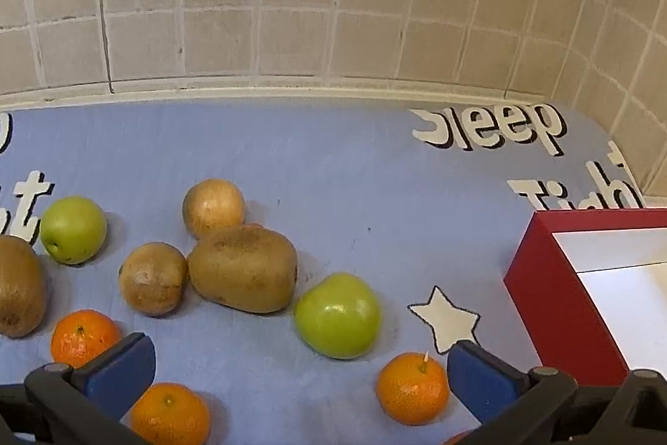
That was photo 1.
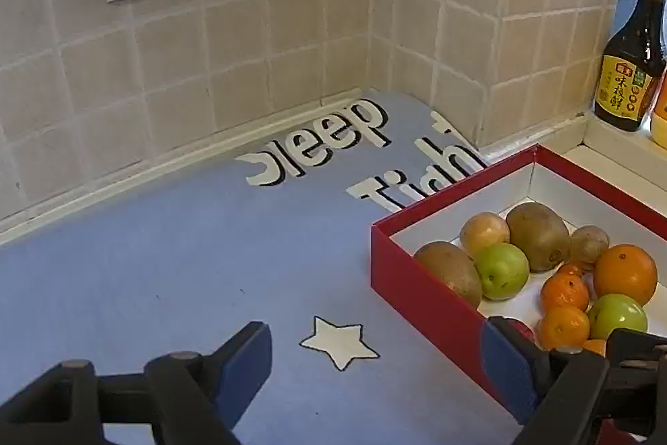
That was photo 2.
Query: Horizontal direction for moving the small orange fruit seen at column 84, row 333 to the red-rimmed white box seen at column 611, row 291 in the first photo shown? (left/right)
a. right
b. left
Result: a. right
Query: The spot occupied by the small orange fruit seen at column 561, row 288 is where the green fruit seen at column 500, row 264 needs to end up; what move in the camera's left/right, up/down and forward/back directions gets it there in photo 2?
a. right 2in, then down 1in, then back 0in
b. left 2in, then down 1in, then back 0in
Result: a. right 2in, then down 1in, then back 0in
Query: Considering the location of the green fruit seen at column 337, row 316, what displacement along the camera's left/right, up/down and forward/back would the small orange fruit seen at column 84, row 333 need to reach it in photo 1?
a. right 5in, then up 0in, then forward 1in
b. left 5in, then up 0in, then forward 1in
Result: a. right 5in, then up 0in, then forward 1in
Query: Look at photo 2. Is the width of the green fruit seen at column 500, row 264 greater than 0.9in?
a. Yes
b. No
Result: a. Yes
